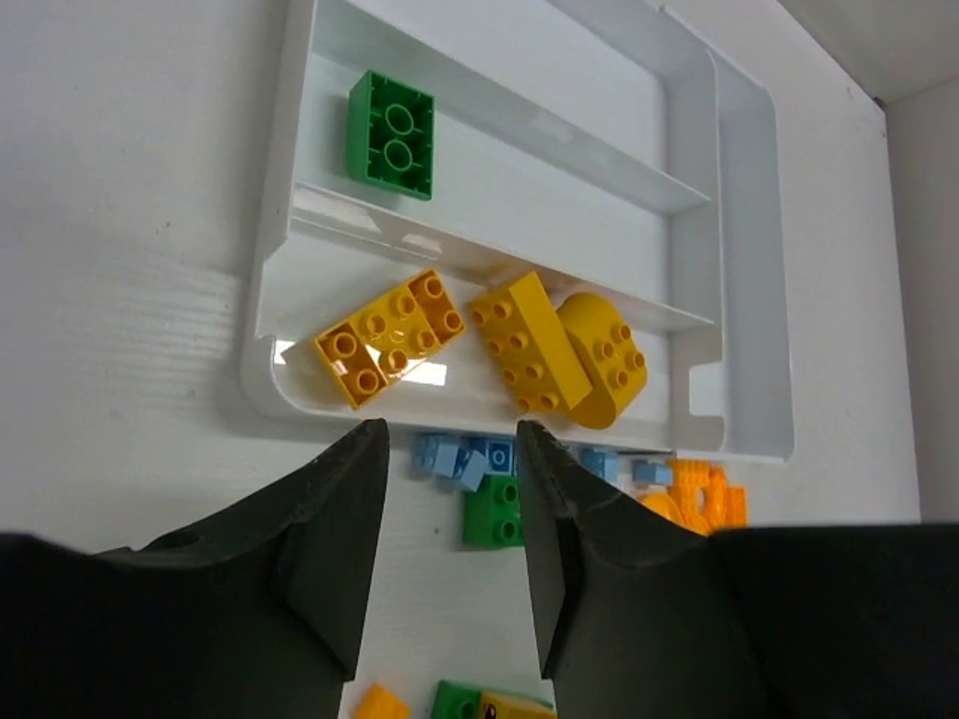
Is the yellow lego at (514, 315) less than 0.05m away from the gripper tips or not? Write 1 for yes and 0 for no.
0
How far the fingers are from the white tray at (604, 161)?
0.227m.
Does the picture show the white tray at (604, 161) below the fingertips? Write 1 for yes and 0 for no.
0.
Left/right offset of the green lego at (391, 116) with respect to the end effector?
0.032m left.
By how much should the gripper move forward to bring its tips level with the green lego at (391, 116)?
0.156m.
